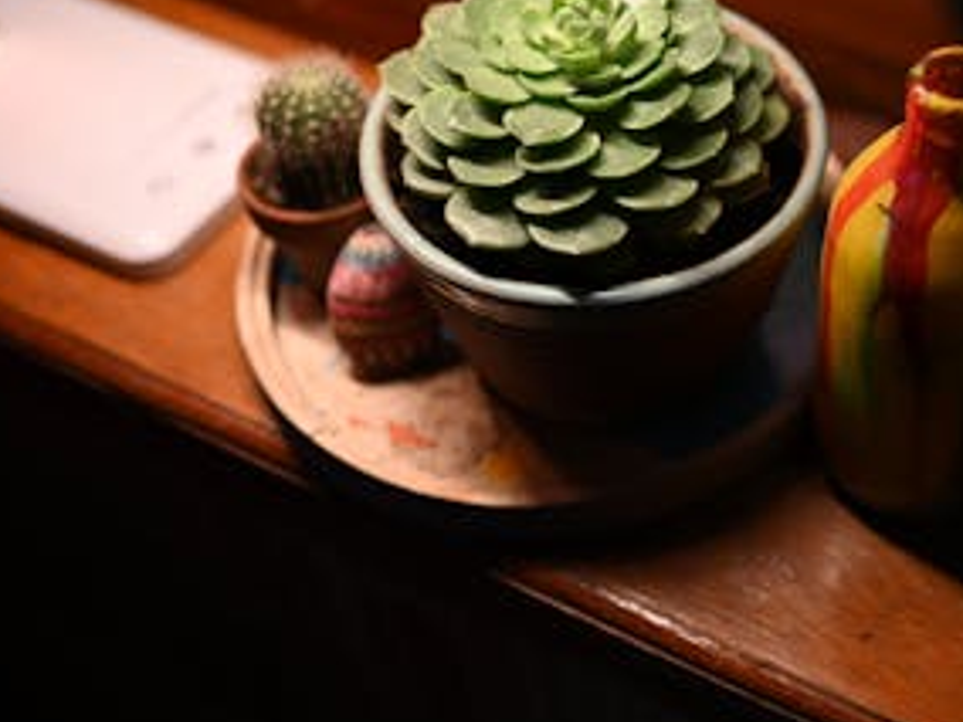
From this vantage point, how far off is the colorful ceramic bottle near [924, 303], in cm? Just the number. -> 103.9
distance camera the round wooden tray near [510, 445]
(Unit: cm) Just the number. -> 113.1
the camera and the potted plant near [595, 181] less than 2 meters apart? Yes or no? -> Yes
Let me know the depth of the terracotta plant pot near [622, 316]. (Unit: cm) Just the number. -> 103.2
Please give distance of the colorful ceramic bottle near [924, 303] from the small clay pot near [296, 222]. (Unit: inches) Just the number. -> 10.8
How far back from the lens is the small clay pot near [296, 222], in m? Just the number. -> 1.142
